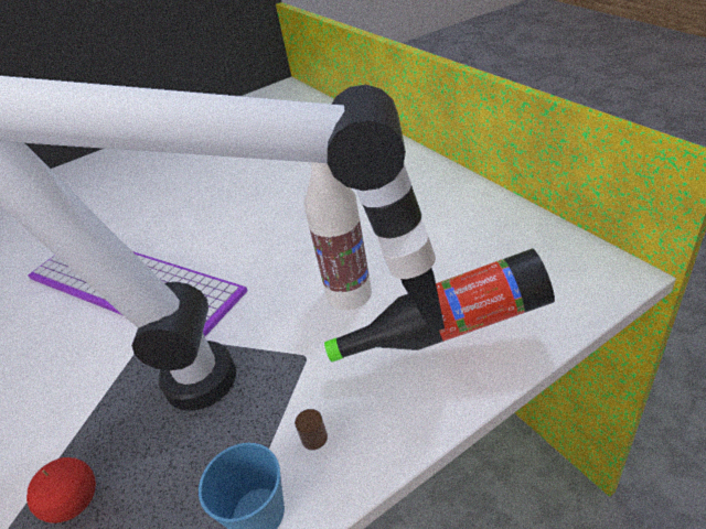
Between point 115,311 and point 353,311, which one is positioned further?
point 115,311

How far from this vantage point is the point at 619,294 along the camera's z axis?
819 millimetres

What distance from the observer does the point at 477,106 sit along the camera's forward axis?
3.366 ft

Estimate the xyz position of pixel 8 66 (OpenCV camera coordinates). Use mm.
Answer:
(-783, -450, 1262)

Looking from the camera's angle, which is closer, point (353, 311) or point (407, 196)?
point (407, 196)

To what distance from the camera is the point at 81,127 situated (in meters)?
0.522

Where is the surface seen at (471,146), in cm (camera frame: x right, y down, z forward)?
(23.8, -23.7, 109.4)

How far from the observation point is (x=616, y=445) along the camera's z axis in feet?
3.776

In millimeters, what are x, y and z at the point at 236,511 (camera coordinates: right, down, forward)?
(-136, 290, 647)

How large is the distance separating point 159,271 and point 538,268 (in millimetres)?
662

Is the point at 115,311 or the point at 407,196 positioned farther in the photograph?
the point at 115,311

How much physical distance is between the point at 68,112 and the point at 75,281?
22.71 inches

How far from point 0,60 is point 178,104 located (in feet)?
3.274

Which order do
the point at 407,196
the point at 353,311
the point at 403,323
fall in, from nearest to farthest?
the point at 407,196 → the point at 403,323 → the point at 353,311

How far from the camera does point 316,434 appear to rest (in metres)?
0.678

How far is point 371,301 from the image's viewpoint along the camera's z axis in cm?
88.5

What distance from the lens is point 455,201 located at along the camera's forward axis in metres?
1.060

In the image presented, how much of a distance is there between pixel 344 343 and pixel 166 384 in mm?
260

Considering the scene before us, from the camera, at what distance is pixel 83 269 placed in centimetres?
62.5

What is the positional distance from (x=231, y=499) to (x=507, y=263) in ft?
1.444

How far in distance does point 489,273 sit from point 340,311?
0.275 m

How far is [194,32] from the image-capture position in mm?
1448

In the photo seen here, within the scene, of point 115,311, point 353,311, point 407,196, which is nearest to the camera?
point 407,196
